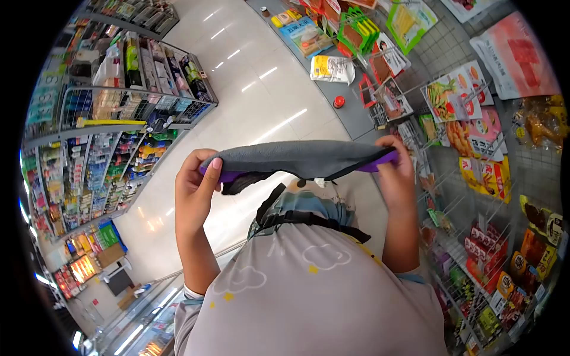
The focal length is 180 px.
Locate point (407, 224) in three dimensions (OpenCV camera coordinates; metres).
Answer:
(0.201, 0.085, 0.286)

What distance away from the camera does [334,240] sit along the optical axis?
0.948 feet

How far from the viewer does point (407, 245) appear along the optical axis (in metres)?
0.300

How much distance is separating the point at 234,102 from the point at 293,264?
1601mm

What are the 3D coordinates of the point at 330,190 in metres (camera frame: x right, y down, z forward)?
(0.094, 0.036, 0.528)

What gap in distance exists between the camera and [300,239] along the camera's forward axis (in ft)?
0.985

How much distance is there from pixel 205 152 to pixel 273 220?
0.211m

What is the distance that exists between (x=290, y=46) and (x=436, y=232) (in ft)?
6.029

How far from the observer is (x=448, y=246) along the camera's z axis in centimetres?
93.2

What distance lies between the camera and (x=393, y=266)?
0.334 m

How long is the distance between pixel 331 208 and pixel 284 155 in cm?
23.5

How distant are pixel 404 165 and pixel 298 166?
0.594ft

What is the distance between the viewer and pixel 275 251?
28.6 centimetres

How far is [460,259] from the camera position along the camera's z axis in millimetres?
719

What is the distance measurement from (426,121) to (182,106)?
61.86 inches

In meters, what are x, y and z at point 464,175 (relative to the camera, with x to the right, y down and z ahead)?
(0.681, -0.013, 0.515)

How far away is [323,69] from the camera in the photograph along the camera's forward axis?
115.6cm

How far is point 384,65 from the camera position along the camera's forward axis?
63.0cm
